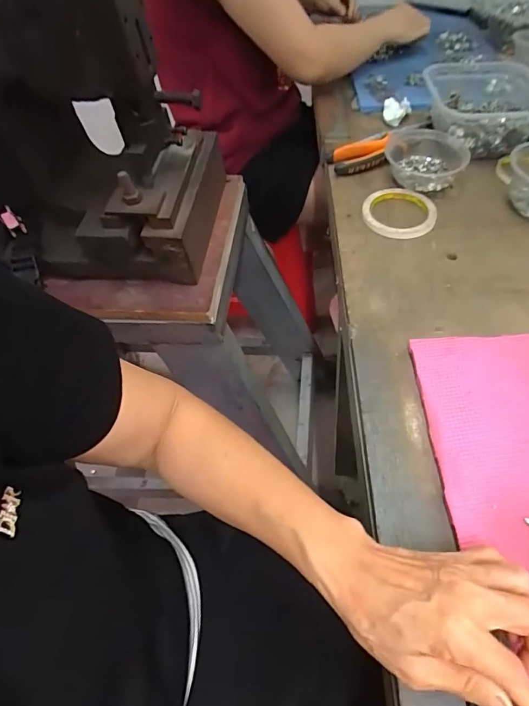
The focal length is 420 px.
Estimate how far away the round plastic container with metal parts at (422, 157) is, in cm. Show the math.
Edges: (385, 155), (470, 155)
Real size ≈ 12.4 cm
Size in the image = 470 − 385 = 85 px
Distance = focal length × real size ÷ size in the image = 420 × 12.4 ÷ 85 = 61.3 cm
